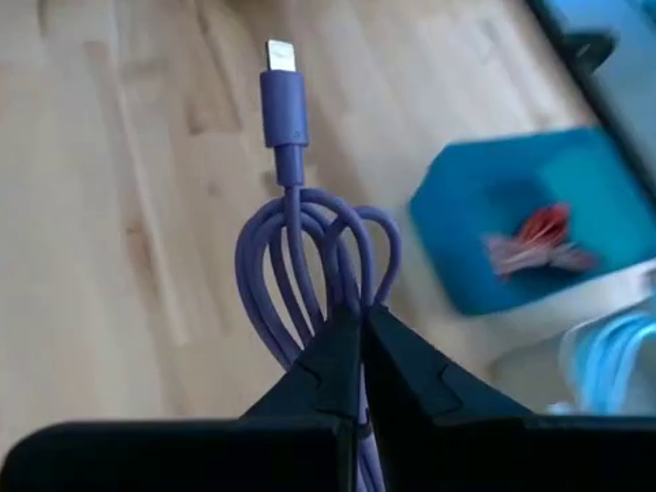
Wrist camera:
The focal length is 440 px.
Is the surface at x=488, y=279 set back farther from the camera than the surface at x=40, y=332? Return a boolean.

True

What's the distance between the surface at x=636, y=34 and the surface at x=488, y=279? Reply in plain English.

Straight line: 112.8 inches.

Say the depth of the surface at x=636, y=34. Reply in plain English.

It's 94.4 inches away.

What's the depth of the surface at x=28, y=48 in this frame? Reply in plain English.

Maybe 12.5 inches.

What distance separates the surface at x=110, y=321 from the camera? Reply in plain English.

That's 10.4 inches.

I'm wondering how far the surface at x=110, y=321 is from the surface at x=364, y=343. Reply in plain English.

Just about 8.9 inches.

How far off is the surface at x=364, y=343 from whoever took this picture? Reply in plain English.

Around 3.5 inches.

